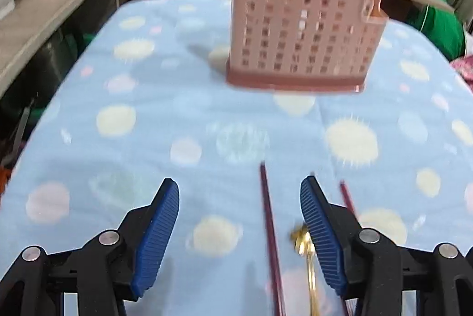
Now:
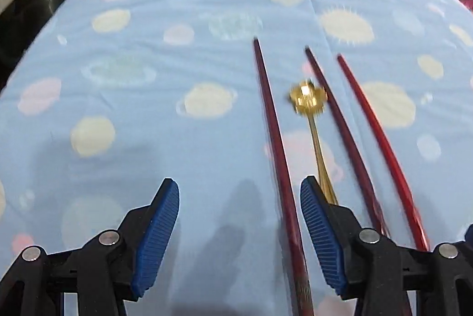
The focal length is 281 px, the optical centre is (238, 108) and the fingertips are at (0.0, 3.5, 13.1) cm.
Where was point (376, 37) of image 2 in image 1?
[380, 154]
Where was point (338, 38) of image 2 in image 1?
[343, 159]
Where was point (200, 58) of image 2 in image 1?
[207, 184]
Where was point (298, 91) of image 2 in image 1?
[300, 231]
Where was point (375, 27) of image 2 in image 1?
[380, 139]
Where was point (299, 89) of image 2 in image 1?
[301, 231]
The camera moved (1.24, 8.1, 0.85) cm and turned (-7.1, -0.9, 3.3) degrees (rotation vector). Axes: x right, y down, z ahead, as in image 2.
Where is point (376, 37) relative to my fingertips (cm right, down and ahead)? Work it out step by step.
Same point in image 1: (380, 154)
Lens distortion: too large to triangulate
Depth: about 26.8 cm
Right of the camera: about 14.8 cm
Down from the camera: about -7.6 cm
Offset = (right, down, depth) - fingertips = (14.8, -7.6, 26.8) - (0.0, 3.5, 13.1) = (14.8, -11.1, 13.7) cm
Would the fingertips close on that exact spot? no
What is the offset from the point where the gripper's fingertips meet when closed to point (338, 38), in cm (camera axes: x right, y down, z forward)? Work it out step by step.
Same point in image 1: (343, 159)
Lens distortion: too large to triangulate
Depth: about 26.2 cm
Right of the camera: about 10.0 cm
Down from the camera: about -7.0 cm
Offset = (right, down, depth) - fingertips = (10.0, -7.0, 26.2) - (0.0, 3.5, 13.1) = (10.0, -10.5, 13.1) cm
Would the fingertips close on that exact spot? no
